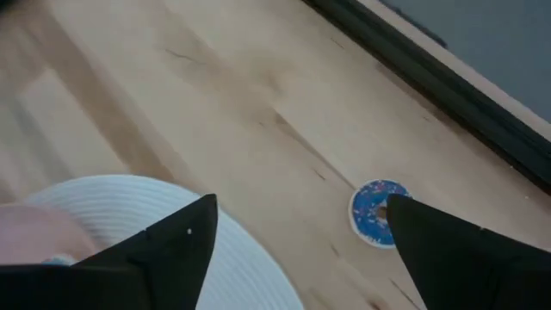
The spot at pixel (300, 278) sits 0.208 meters from the camera.
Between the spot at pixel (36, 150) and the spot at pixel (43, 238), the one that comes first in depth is the spot at pixel (43, 238).
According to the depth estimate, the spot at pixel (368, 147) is 0.224 meters from the camera.
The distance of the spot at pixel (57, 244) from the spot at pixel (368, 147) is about 0.263 meters.
